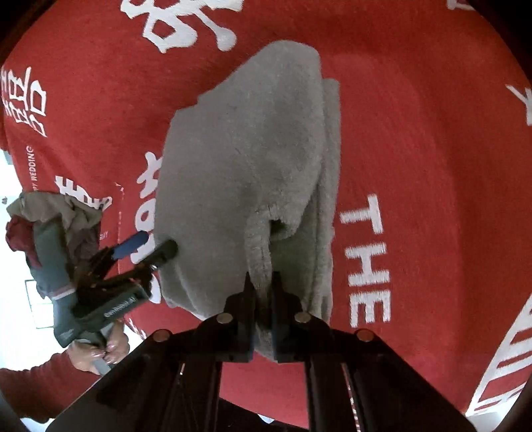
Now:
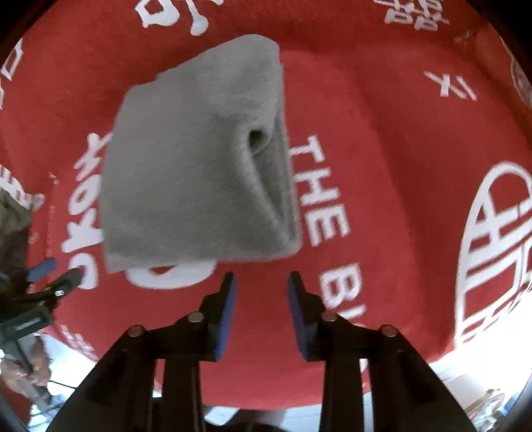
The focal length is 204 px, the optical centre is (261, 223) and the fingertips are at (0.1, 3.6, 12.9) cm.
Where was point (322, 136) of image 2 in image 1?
[384, 192]
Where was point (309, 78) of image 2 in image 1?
[371, 95]
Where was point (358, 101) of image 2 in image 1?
[433, 128]
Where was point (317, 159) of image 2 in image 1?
[376, 229]
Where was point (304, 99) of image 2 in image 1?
[366, 131]
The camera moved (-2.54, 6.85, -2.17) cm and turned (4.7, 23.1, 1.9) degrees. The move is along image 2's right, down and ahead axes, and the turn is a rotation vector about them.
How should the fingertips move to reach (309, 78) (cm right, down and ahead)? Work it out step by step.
In image 1: (371, 95)
Lens distortion: too large to triangulate
Estimated depth ≈ 19.3 cm
Right of the camera ≈ 5.7 cm
Down from the camera ≈ -17.3 cm
From the fingertips = (right, down, depth) - fingertips = (5.7, -17.3, 19.3) - (0.1, 3.6, 12.9) = (5.6, -20.9, 6.4) cm
Between the fingers? no
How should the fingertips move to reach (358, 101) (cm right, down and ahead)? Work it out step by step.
In image 1: (433, 128)
Lens distortion: too large to triangulate
Estimated depth ≈ 17.6 cm
Right of the camera ≈ 10.7 cm
Down from the camera ≈ -13.4 cm
From the fingertips = (right, down, depth) - fingertips = (10.7, -13.4, 17.6) - (0.1, 3.6, 12.9) = (10.6, -17.0, 4.7) cm
Between the fingers? no
